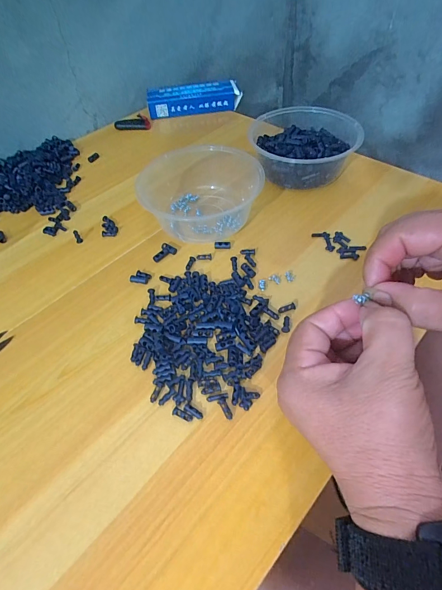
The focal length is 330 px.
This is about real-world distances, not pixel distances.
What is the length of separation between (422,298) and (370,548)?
0.121 metres

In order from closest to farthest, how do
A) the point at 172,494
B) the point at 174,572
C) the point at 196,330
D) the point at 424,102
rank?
the point at 174,572 → the point at 172,494 → the point at 196,330 → the point at 424,102

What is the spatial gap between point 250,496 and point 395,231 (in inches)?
7.73

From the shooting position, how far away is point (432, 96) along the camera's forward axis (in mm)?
695

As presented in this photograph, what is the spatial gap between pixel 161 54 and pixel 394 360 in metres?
0.649

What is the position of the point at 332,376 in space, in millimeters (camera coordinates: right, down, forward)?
(59, 43, 174)

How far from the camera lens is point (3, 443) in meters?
0.254

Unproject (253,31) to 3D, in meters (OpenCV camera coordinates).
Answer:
(0.068, -0.553, 0.685)

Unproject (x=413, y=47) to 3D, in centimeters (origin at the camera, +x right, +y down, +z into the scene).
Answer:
(39.2, -50.4, 66.7)

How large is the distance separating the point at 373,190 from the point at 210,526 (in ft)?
1.360

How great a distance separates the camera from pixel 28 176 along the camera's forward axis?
0.460 meters

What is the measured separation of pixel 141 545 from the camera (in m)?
0.211

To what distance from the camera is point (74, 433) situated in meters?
0.256

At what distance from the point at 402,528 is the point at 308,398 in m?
0.063

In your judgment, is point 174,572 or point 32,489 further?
point 32,489

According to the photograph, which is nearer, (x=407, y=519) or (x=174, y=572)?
(x=407, y=519)

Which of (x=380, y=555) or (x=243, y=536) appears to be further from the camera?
(x=243, y=536)

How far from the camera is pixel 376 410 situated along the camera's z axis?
15.2cm

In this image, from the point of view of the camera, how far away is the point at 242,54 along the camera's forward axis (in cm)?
70.3

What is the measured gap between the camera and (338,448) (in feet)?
0.516

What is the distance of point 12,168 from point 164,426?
0.439 metres

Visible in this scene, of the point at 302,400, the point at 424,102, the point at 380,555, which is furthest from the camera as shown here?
the point at 424,102

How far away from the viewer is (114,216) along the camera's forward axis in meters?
0.420
